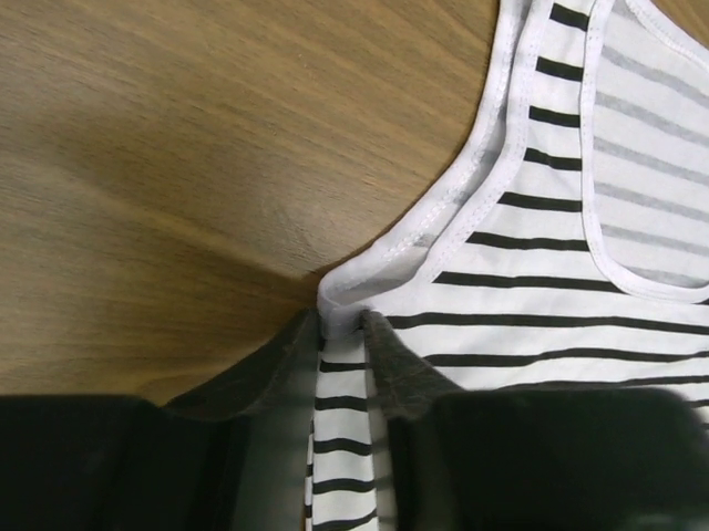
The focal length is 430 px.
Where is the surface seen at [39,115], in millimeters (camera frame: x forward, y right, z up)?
(110, -82, 40)

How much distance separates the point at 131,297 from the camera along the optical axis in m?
0.129

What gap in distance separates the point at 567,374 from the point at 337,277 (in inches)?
5.36

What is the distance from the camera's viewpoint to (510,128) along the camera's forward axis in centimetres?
16.7

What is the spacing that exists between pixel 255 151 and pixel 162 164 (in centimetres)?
2.7

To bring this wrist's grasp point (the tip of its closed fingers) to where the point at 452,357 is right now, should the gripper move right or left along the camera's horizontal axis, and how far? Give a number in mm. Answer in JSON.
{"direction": "right", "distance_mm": 45}

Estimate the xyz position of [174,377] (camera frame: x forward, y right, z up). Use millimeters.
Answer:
(141, -60, -35)

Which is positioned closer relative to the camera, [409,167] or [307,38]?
[307,38]

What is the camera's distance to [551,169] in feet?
0.586

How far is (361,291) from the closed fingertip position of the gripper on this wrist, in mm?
15

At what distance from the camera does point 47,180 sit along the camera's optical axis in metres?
0.114

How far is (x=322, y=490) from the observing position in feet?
0.557

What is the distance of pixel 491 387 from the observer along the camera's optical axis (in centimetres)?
19.0

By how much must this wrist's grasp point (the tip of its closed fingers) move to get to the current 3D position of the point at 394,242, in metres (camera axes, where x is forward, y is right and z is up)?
(0.010, 0.020, 0.027)

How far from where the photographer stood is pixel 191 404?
0.233 feet

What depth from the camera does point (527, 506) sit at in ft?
0.097

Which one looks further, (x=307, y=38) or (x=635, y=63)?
(x=635, y=63)

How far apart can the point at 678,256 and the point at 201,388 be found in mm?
262

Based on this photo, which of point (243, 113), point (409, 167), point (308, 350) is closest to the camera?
point (308, 350)

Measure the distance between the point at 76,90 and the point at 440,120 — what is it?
0.114m

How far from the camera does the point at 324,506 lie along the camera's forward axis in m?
0.173

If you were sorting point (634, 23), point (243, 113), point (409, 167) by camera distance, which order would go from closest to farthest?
point (243, 113) → point (409, 167) → point (634, 23)

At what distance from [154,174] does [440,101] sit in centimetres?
10.0

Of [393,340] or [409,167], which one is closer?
[393,340]

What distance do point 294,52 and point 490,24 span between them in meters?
0.076

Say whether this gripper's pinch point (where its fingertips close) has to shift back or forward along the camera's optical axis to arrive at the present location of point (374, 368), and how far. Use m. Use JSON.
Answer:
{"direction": "back", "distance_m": 0.055}

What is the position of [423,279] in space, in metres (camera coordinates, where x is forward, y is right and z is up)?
(0.167, 0.025, -0.003)
